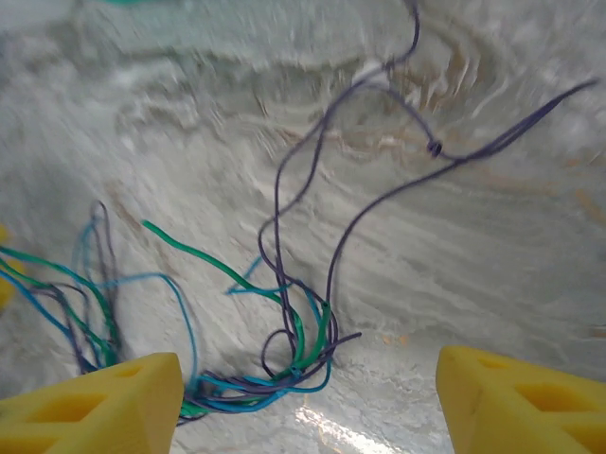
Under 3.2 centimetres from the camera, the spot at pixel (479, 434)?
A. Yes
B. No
B
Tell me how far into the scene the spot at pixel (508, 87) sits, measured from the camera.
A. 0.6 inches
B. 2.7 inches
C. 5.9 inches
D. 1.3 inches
C
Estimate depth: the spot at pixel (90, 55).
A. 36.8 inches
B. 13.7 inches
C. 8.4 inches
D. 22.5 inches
B
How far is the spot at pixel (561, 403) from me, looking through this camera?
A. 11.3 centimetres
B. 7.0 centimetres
B
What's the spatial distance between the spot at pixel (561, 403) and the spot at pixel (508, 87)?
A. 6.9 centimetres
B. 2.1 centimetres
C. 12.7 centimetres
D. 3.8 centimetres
C
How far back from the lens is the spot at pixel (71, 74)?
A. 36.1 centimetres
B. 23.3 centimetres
A
